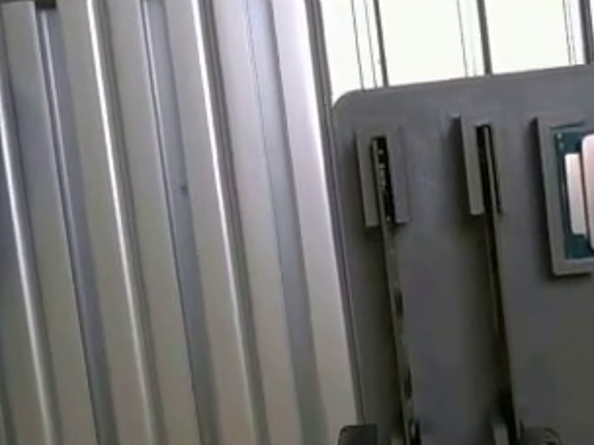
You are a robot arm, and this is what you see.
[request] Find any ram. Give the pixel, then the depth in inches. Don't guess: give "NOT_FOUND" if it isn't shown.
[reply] x=399, y=338, 10.8 inches
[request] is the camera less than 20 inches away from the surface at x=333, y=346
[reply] Yes
